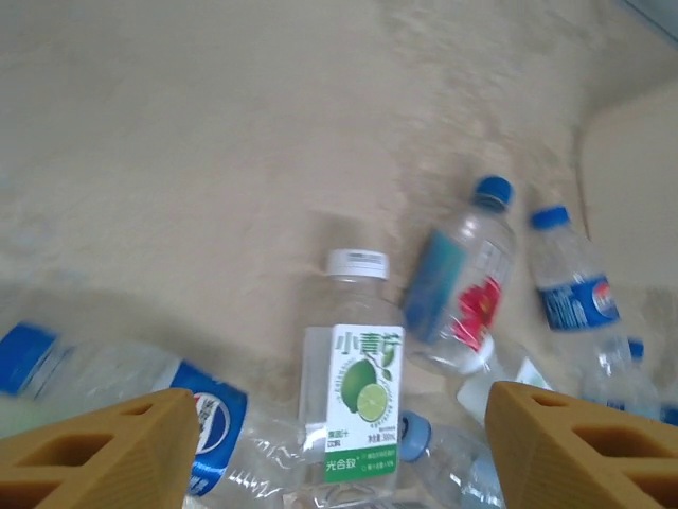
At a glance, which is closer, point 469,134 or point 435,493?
point 435,493

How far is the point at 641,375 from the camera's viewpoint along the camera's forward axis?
1.344 ft

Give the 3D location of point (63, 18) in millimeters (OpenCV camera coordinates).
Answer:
(-151, -130, 227)

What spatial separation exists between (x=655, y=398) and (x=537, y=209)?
0.218 meters

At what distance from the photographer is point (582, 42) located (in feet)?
1.570

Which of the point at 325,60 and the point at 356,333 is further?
the point at 325,60

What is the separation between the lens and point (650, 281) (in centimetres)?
42.4

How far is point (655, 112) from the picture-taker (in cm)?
39.1

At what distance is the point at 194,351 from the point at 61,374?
73 millimetres

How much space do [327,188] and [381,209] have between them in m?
0.049

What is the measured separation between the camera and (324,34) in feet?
1.013

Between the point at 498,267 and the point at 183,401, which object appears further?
the point at 498,267

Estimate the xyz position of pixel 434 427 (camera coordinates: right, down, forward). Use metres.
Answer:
(0.074, 0.129, 0.302)

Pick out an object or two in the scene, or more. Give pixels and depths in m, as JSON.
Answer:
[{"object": "lime-labelled bottle", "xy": [353, 392], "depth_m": 0.251}]

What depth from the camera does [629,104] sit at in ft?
1.369

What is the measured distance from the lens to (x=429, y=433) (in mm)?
284

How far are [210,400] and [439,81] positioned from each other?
1.030 ft

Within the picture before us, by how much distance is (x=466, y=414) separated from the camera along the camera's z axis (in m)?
0.339
